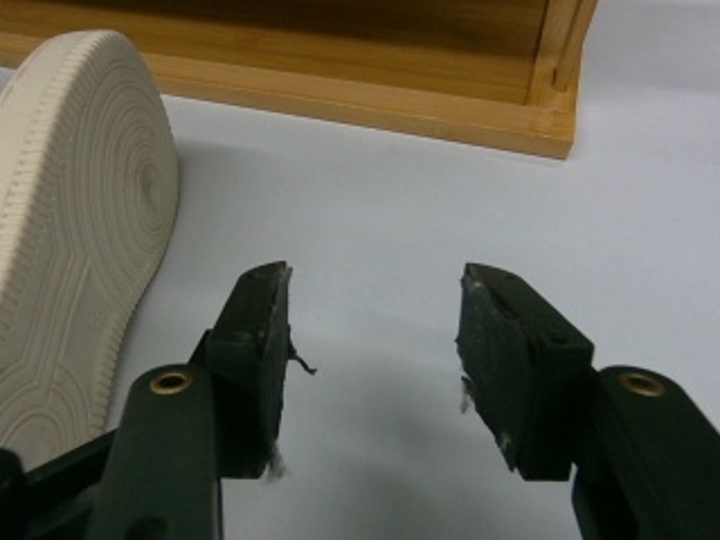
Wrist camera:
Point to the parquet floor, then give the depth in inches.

I'd need a view that shows the parquet floor, and this one doesn't.

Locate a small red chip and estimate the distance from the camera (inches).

I don't see a small red chip.

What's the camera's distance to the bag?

I don't see any bag in this image.

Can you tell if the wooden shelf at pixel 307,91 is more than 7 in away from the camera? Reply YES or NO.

YES

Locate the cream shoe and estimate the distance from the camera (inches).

25,280, 4.1 in

